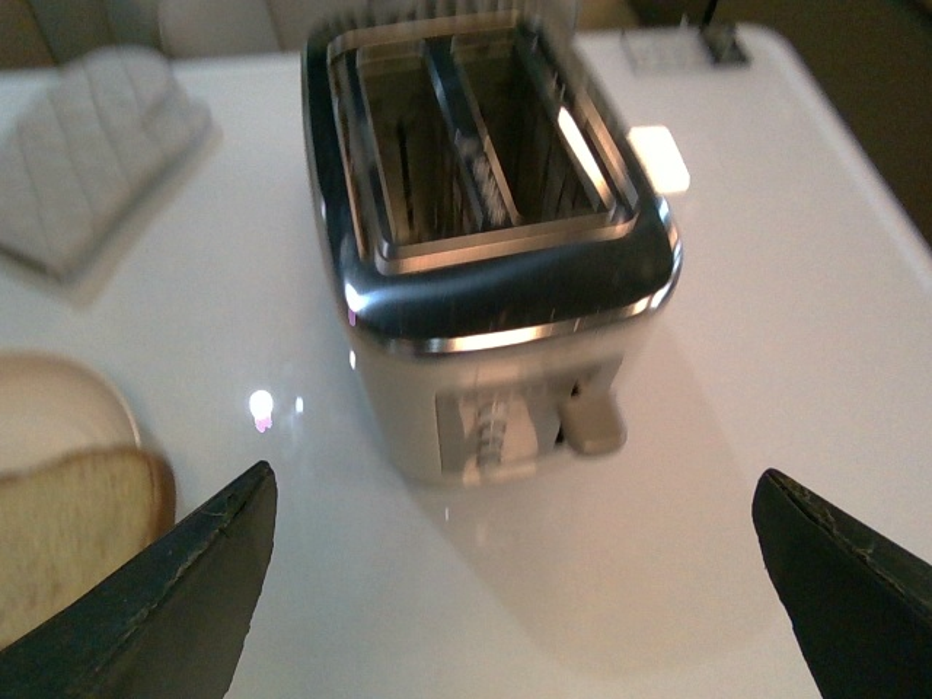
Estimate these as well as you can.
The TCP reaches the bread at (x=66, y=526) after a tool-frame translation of 227 mm left, 168 mm down and 149 mm forward.
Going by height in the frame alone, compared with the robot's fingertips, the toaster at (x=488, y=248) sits higher.
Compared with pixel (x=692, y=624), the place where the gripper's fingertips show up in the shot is higher.
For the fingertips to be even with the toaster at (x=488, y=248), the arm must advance 155 mm.
